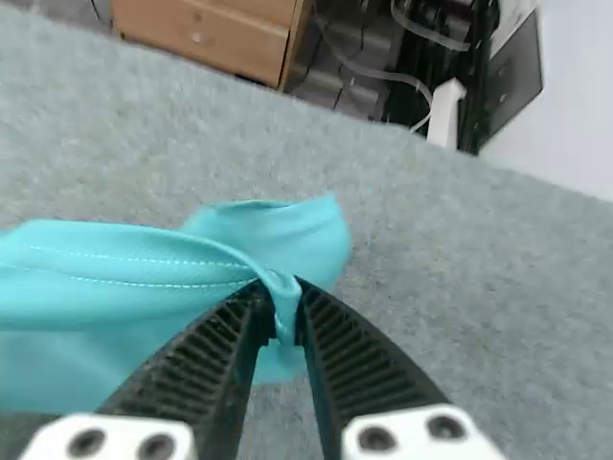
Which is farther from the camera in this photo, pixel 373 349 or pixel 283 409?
pixel 283 409

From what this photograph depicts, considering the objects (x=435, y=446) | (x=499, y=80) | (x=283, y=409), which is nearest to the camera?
(x=435, y=446)

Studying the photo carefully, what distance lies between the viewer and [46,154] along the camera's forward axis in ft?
1.301

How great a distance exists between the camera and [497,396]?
345mm

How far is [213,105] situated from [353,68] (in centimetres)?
106.6

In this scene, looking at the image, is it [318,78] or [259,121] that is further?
[318,78]

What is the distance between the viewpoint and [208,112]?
0.431 metres

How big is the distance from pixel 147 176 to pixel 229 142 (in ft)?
0.271

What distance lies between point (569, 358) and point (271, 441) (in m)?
0.254

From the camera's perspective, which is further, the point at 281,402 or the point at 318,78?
the point at 318,78

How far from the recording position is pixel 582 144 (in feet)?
2.395

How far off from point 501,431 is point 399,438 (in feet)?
1.046

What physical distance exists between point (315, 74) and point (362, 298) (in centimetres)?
114.5

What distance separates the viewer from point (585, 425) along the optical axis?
345 millimetres

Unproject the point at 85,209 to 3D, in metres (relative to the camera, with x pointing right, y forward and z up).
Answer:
(-0.186, 0.377, 0.013)

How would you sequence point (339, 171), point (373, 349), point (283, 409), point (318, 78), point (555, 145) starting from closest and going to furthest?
point (373, 349) → point (283, 409) → point (339, 171) → point (555, 145) → point (318, 78)

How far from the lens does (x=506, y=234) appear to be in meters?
0.407

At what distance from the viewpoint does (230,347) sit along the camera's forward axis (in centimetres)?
10.3

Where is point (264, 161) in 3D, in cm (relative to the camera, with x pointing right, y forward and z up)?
(-3.5, 41.4, 6.0)

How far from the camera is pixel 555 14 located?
3.000 feet

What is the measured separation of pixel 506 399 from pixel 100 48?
1.637ft

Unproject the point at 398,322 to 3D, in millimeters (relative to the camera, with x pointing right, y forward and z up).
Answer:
(80, 358, -81)

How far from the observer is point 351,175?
1.366ft
